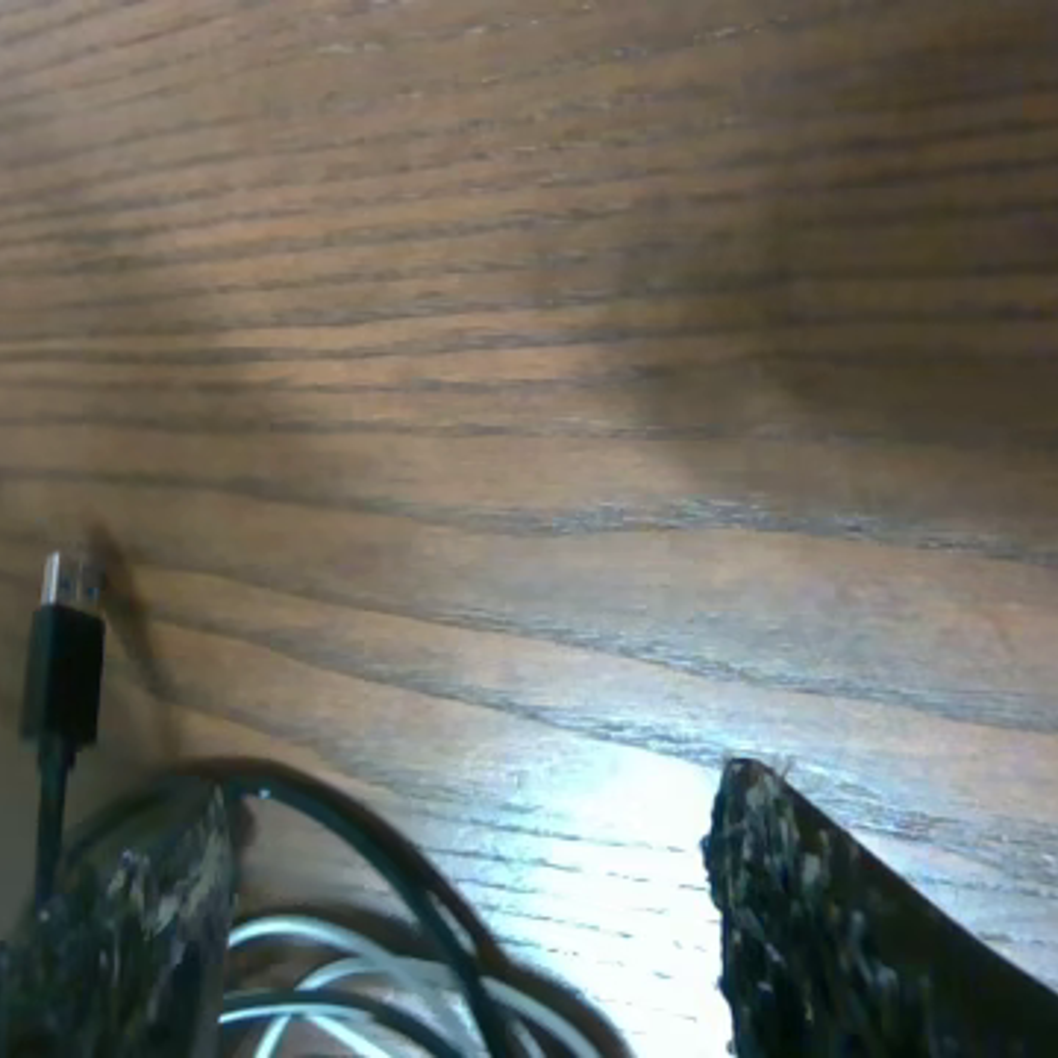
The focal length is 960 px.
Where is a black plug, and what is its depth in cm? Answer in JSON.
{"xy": [69, 627], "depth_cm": 19.9}
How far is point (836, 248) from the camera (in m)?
0.142
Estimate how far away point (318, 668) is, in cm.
18.7
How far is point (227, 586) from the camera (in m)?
0.195
